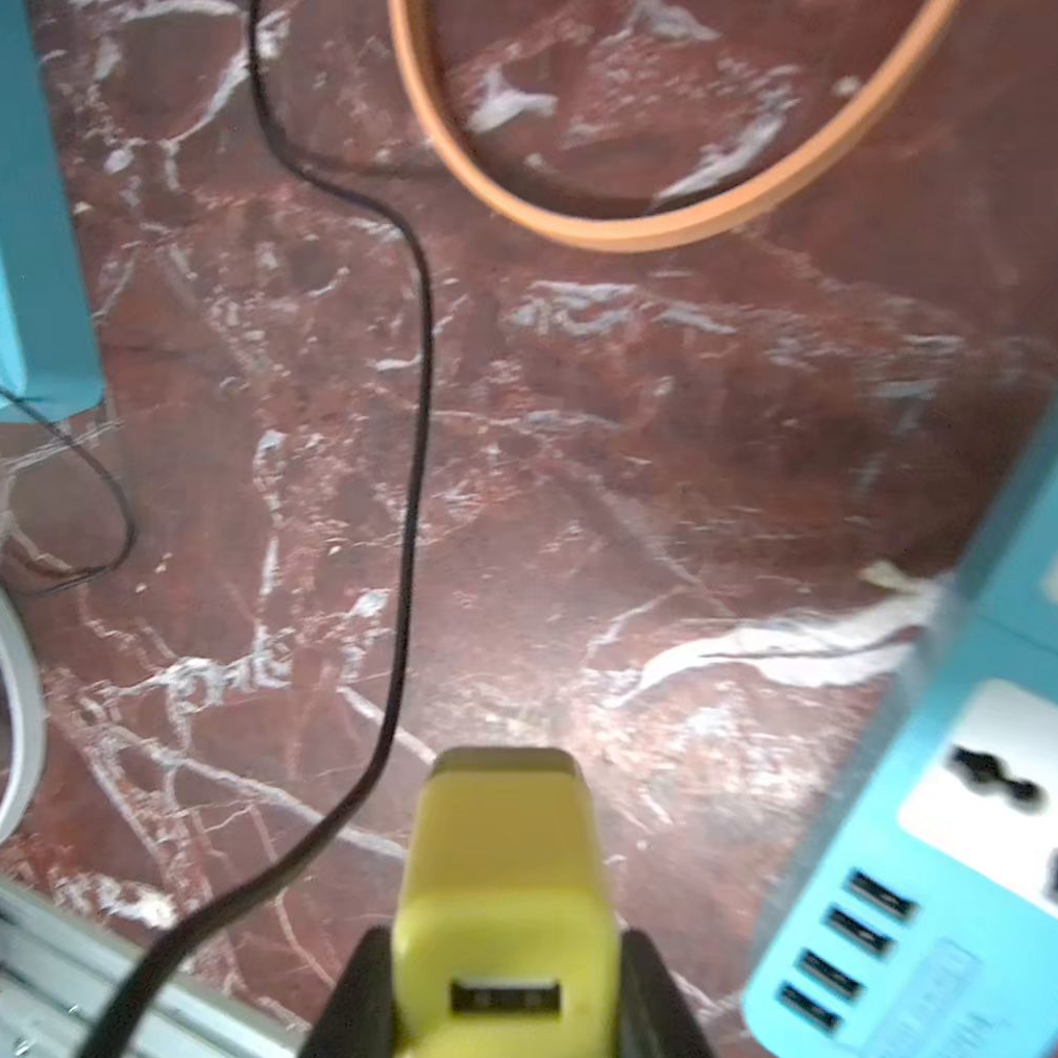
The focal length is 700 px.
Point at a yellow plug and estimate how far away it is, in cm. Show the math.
Location: (509, 919)
Endpoints: (393, 975), (618, 973)
Size in pixels = sqrt((618 - 393)**2 + (975 - 973)**2) = 225 px
Actual size ~ 2.5 cm
Depth = focal length * actual size / size in pixels = 700 * 2.5 / 225 = 7.8 cm
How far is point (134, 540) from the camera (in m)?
0.28
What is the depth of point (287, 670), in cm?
25.5
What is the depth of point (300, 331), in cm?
23.1
